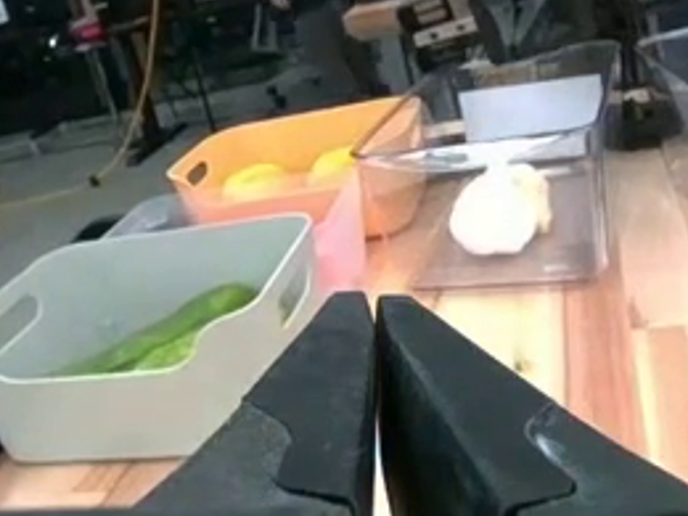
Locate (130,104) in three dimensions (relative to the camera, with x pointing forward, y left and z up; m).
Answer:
(4.569, 1.166, 0.838)

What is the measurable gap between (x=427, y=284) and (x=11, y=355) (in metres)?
0.27

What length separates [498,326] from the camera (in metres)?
0.51

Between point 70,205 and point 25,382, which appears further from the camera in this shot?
point 70,205

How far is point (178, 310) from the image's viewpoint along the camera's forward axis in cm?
52.9

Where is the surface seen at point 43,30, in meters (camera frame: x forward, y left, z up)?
(4.494, 1.640, 1.238)

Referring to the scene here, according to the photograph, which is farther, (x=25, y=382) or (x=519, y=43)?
(x=519, y=43)

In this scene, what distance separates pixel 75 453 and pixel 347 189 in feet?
0.84

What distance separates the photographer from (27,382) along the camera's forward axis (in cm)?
45.2

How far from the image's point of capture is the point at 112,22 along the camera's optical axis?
4227 mm

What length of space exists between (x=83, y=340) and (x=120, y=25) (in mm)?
3978

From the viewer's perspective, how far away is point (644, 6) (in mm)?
562

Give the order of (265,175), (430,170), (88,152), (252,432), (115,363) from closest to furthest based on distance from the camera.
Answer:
(252,432)
(115,363)
(430,170)
(265,175)
(88,152)

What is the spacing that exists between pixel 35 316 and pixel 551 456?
1.663 ft

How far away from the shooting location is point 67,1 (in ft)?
14.49

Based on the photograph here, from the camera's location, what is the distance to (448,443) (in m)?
0.07

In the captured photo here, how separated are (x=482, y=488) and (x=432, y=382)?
1.7cm

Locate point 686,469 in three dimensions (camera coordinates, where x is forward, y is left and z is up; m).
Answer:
(0.368, -0.140, -0.086)

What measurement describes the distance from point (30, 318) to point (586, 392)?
32.8 cm

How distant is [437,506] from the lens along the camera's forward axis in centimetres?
7.8

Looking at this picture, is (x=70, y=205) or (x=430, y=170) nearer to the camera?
(x=430, y=170)

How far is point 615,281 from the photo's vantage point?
52.6cm

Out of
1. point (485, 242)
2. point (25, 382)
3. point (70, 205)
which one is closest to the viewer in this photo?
point (25, 382)
